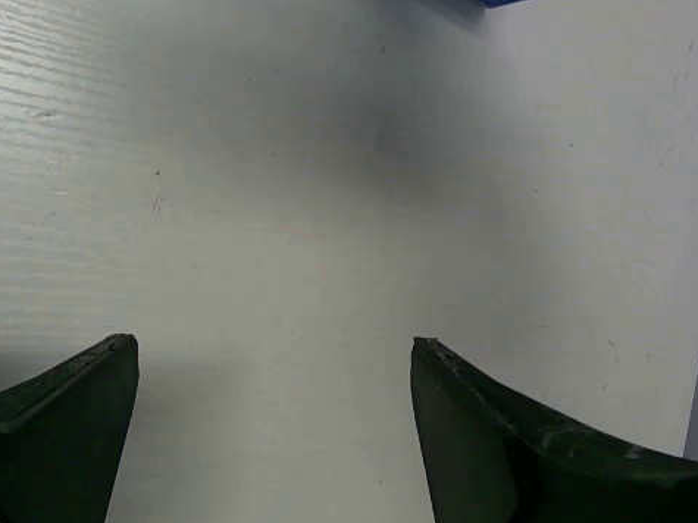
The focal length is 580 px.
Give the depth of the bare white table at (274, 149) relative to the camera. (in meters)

Depth: 0.248 meters.

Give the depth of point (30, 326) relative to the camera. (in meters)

Depth: 0.186 meters.

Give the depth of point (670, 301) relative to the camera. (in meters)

Depth: 0.580 meters.

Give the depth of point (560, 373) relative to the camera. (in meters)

Depth: 0.445 meters.

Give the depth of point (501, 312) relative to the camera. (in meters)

Depth: 0.382 meters.

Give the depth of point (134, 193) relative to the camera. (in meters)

Depth: 0.207 meters.

